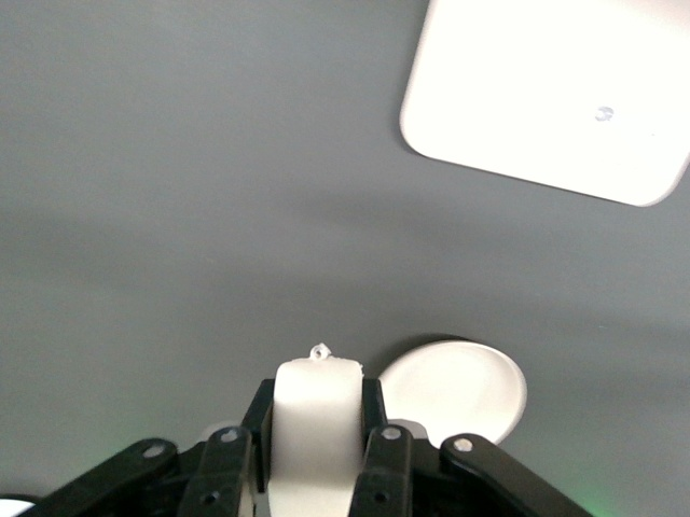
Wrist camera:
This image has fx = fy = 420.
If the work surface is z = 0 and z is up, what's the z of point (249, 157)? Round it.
0 centimetres
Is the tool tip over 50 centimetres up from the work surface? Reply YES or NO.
NO
